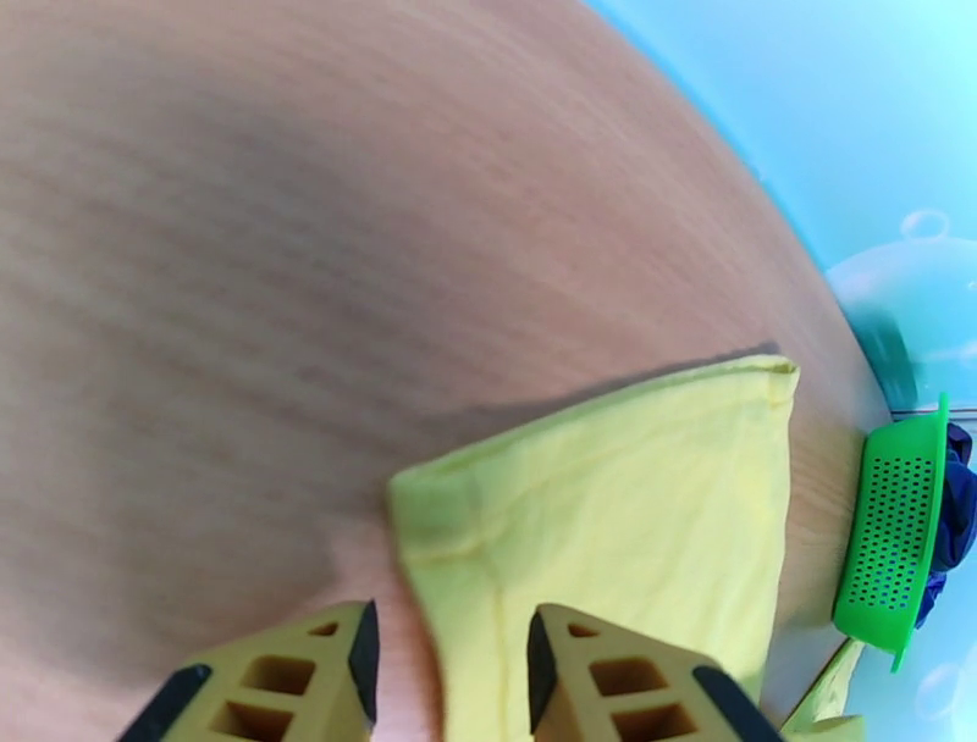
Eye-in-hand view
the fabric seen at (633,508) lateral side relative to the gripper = right
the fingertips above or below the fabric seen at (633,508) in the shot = below
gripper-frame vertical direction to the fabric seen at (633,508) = down
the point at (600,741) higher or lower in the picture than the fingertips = lower
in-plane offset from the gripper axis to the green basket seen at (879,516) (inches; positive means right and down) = (14.1, 6.5)
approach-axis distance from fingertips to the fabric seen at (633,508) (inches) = 2.1
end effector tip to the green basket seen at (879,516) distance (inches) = 16.7
